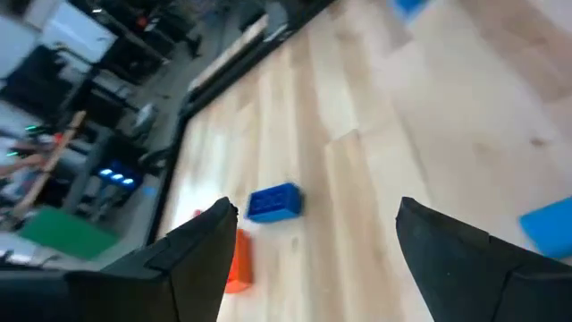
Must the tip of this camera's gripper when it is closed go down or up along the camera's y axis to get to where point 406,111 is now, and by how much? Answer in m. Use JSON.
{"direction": "up", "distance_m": 0.071}

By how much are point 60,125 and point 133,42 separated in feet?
6.22

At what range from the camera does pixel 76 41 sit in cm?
423.2

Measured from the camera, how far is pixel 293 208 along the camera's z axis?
0.993 ft

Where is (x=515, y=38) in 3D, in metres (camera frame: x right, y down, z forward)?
(0.193, -0.107, 0.244)

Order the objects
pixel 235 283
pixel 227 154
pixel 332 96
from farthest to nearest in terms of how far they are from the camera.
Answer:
pixel 227 154 > pixel 332 96 > pixel 235 283

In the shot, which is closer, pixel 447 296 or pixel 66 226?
pixel 447 296

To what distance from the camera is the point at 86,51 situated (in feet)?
14.13

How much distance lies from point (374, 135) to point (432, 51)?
0.11m

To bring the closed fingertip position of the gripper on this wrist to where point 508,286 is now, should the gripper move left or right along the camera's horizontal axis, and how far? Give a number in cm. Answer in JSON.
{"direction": "right", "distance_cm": 3.4}

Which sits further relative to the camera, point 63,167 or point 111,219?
point 111,219

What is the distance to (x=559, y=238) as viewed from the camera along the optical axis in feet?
0.51

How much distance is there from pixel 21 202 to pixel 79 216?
52.5cm

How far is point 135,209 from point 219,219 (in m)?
3.65

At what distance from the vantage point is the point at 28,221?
2.81 m

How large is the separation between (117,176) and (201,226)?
12.840 feet

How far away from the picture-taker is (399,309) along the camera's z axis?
0.20 m

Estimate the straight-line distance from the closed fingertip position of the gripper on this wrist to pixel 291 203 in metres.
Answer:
0.20

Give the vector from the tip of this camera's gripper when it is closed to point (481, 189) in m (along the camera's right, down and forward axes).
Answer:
(0.128, -0.001, 0.096)

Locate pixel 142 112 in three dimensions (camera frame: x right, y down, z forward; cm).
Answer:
(-227.8, -80.5, 449.4)

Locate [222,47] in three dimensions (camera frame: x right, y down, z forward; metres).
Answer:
(-0.894, -1.581, 3.934)

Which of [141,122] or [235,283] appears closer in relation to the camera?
[235,283]

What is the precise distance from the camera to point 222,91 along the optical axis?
2.099 ft

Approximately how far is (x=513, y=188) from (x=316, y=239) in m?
0.16

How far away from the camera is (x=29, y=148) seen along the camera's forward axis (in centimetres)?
330.2

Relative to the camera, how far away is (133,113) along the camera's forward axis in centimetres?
477.8

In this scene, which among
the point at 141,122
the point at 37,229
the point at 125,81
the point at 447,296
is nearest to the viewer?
the point at 447,296
